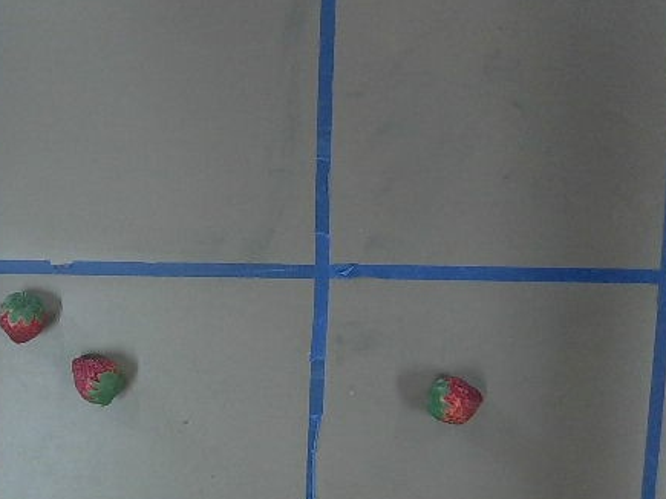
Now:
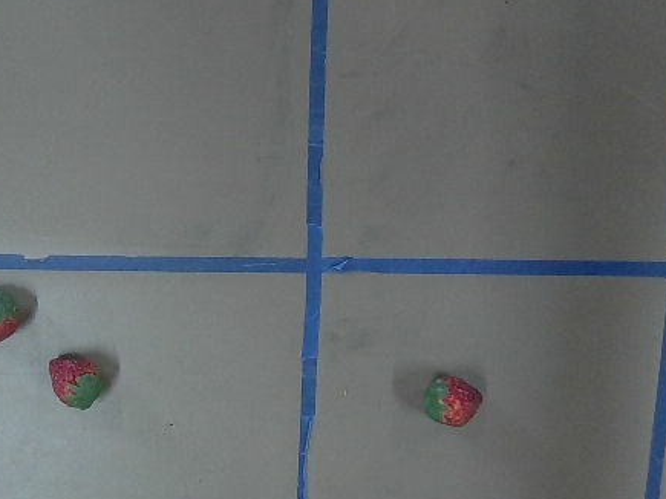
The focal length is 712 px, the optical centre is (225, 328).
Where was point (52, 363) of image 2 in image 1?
[75, 362]
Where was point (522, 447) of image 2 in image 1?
[522, 447]
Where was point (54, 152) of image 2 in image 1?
[80, 165]
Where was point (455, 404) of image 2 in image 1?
[456, 402]
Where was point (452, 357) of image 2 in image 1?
[453, 359]
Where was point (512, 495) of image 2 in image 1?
[512, 493]
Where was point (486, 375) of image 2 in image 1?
[485, 376]
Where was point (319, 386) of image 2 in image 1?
[326, 386]
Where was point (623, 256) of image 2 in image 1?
[615, 264]
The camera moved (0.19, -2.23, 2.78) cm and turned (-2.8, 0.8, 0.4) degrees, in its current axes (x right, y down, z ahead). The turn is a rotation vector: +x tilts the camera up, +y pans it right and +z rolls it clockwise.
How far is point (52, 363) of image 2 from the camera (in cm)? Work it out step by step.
Same point in image 1: (75, 362)
Lens distortion: small
Without the rotation = (75, 362) rotated by (2.8, -0.8, -0.4) degrees = (65, 328)
Disparity in y = 328 − 363 = -35 px
Pixels from centre = 328 − 328 = 0 px
Depth = (focal length × move down − pixels from centre × move ahead) / disparity = (712 × (-2.23) − 0 × 2.78) / (-35) = (-1587.76 − 0) / (-35) = -1587.76 / (-35) = 45.4 cm
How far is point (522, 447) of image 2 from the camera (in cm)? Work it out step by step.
Same point in image 1: (522, 447)
Lens distortion: small
Without the rotation = (522, 447) rotated by (2.8, -0.8, -0.4) degrees = (509, 409)
Disparity in y = 409 − 447 = -38 px
Pixels from centre = 409 − 328 = 81 px
Depth = (focal length × move down − pixels from centre × move ahead) / disparity = (712 × (-2.23) − 81 × 2.78) / (-38) = (-1587.76 − 225.18) / (-38) = -1812.94 / (-38) = 47.7 cm
